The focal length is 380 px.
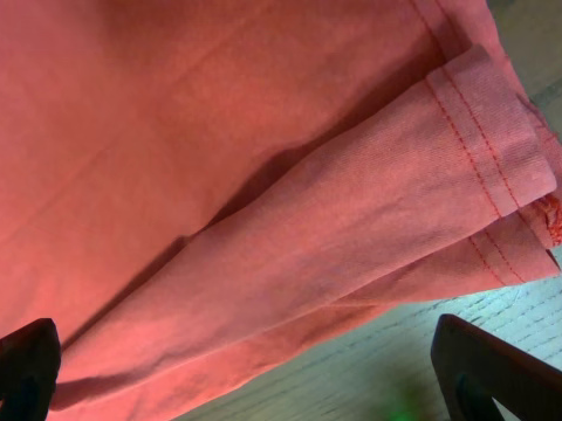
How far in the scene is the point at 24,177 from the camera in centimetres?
19.1

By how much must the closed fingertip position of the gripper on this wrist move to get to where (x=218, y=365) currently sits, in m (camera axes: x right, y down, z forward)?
(-0.029, 0.062, 0.140)

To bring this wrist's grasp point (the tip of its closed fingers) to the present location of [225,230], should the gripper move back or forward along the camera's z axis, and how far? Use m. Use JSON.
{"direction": "forward", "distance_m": 0.080}

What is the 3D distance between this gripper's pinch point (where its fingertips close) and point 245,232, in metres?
0.078

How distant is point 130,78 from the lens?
0.526 ft

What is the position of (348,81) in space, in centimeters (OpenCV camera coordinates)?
(2.6, -5.0, 15.0)

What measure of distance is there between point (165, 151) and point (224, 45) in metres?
0.055

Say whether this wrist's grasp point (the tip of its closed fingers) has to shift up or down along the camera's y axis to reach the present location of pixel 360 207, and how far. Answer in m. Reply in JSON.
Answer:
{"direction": "up", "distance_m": 0.036}

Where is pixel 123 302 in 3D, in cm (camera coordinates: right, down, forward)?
(-9.3, 5.4, 21.5)

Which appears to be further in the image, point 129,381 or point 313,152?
point 129,381

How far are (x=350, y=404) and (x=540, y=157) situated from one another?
180mm

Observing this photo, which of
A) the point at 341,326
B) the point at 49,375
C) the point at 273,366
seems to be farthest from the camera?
the point at 273,366

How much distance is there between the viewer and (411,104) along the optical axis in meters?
0.133

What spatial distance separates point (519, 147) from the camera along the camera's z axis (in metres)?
0.124

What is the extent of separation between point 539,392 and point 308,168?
102mm

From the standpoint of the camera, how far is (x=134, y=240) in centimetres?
19.9

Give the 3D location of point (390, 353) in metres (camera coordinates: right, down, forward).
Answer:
(0.060, 0.079, 0.217)

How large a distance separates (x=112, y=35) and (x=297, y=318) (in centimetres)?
16.0

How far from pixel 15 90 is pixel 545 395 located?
218mm

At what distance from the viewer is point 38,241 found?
20.9cm

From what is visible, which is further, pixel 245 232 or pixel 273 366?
pixel 273 366

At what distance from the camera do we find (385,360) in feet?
0.719

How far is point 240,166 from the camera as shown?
6.78 inches

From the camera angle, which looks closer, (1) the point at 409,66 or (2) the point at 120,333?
(1) the point at 409,66

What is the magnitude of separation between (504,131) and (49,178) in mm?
202

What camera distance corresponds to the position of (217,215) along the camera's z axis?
185 millimetres

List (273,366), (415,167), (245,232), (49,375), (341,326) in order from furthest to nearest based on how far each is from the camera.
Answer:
(273,366) → (341,326) → (245,232) → (415,167) → (49,375)
